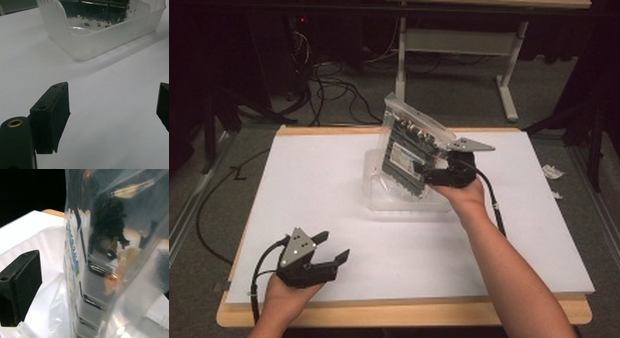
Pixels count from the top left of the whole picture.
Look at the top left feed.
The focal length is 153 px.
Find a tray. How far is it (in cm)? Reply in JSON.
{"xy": [90, 39], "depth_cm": 23.0}
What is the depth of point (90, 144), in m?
0.16
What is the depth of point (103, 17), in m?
0.32
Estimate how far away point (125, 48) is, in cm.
29.3
